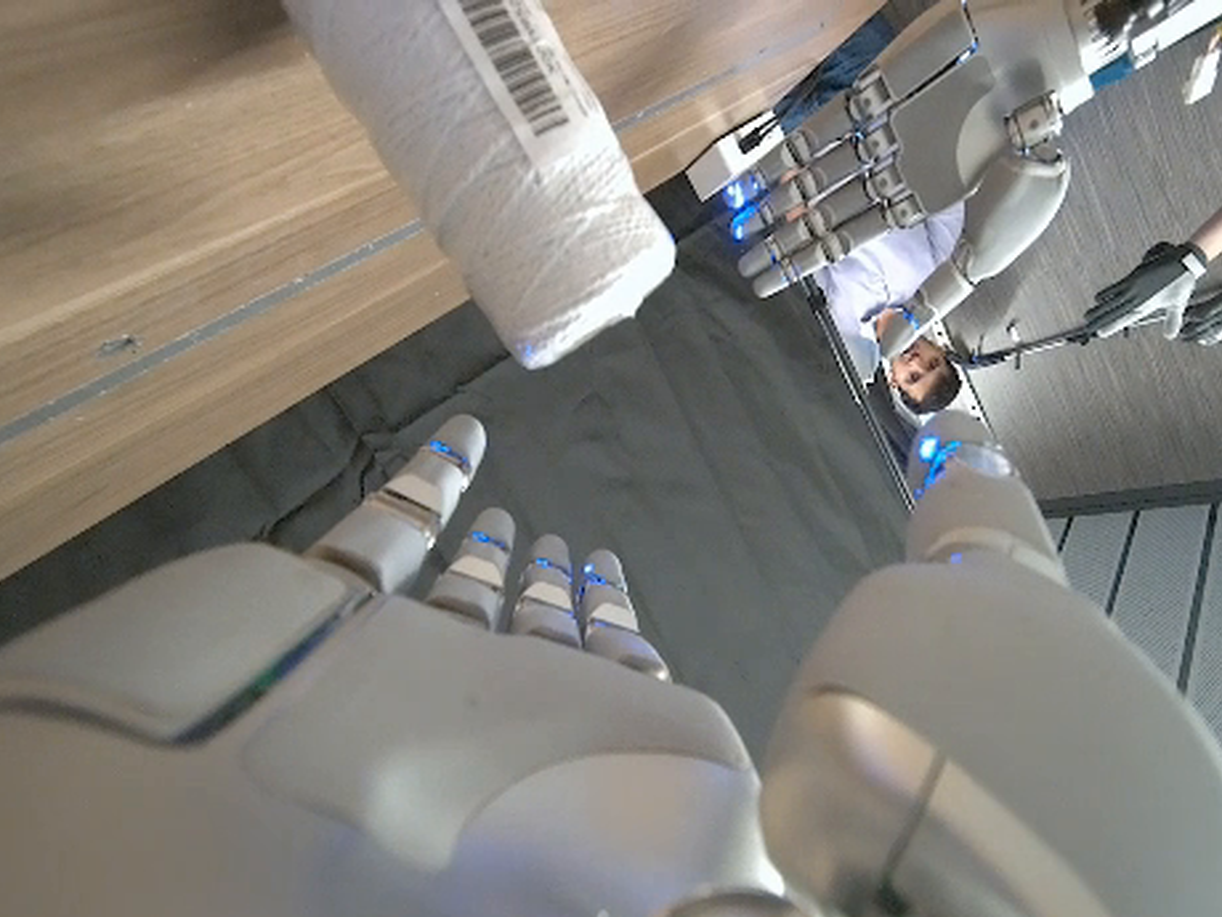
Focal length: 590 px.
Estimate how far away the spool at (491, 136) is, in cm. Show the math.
True size ≈ 4.6 cm
Endpoints: (404, 190), (583, 80)
Size in the image = √((583 − 404)² + (190 − 80)²) = 210 px
Distance from the camera = focal length × true size ÷ size in the image = 590 × 4.6 ÷ 210 = 12.9 cm
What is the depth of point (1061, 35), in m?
0.279
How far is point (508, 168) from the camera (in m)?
0.124
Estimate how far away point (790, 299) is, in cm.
100.8
